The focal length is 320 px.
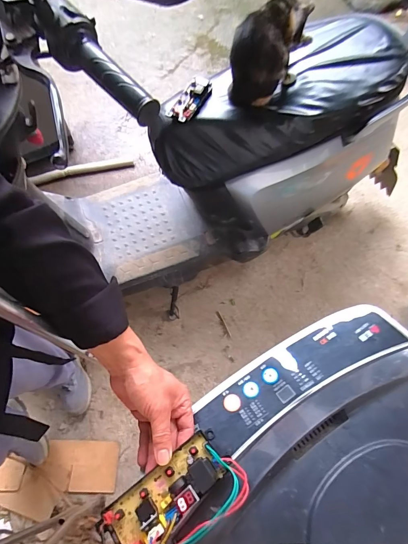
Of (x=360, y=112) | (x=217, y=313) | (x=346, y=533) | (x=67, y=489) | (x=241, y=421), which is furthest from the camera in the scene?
(x=217, y=313)

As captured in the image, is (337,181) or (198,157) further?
(337,181)

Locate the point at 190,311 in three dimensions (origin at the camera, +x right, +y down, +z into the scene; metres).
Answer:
(-0.052, 0.161, 1.292)

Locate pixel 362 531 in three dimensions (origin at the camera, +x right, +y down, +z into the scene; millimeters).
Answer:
(174, 286, 338)

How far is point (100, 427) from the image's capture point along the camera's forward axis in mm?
1069

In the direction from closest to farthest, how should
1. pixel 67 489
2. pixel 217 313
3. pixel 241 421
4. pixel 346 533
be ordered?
pixel 346 533 < pixel 241 421 < pixel 67 489 < pixel 217 313

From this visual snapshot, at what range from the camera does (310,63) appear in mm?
821

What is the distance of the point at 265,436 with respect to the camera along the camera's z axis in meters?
0.407

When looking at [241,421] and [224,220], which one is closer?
[241,421]

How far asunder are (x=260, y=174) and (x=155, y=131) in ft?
0.956

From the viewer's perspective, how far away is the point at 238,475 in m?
0.360

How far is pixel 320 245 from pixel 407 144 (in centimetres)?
86.4

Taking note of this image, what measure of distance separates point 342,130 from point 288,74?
195 mm

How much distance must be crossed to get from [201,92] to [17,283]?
634 mm

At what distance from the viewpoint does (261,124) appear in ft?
2.567

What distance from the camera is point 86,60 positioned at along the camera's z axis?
0.391 metres

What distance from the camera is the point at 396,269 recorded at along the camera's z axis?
1.349 m

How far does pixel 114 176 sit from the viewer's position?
5.307 ft

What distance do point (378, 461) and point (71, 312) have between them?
406 millimetres

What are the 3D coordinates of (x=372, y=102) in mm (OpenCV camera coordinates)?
(417, -419, 786)

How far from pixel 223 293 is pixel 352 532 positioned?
1.005 m

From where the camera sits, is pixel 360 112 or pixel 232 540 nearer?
pixel 232 540

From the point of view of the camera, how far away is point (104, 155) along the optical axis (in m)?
1.682
